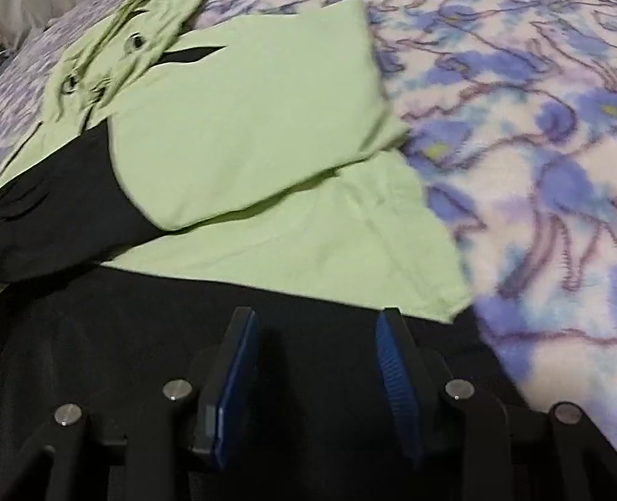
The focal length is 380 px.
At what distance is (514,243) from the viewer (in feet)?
0.48

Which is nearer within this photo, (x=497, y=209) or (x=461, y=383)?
(x=461, y=383)

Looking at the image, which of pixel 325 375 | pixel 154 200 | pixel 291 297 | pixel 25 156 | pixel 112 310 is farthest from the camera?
pixel 25 156

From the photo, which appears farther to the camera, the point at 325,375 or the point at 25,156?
the point at 25,156

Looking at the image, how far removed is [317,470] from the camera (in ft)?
0.36

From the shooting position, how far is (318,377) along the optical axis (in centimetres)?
12.9

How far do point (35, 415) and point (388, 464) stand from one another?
0.19 meters

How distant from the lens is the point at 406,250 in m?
0.15

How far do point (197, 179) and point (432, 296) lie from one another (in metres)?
0.15

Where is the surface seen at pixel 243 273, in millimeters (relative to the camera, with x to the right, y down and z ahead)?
(-29, 11, 170)

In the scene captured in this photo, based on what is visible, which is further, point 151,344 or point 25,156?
point 25,156

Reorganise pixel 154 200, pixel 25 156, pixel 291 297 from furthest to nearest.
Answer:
pixel 25 156, pixel 154 200, pixel 291 297

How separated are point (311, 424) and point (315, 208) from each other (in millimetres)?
101

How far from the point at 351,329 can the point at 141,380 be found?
0.10 m

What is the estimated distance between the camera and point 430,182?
0.18 meters

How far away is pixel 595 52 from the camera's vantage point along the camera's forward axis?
0.19m

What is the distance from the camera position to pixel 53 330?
192mm

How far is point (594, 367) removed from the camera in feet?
0.34

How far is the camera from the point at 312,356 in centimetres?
13.4

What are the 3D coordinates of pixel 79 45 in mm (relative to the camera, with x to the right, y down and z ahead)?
(-370, -317, 451)

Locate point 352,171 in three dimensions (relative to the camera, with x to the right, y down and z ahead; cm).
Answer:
(2.2, -4.0, 18.6)

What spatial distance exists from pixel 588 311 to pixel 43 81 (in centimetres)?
84.9

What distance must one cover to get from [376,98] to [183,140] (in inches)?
5.31
